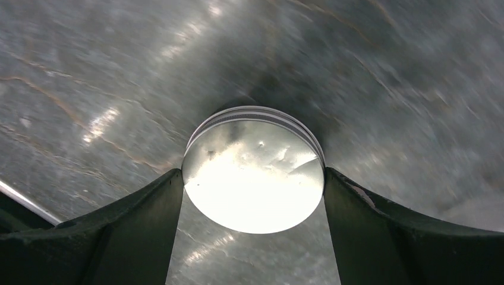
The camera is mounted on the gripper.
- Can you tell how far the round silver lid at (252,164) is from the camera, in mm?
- 137 mm
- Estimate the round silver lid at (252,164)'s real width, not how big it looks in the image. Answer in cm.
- 7.7 cm
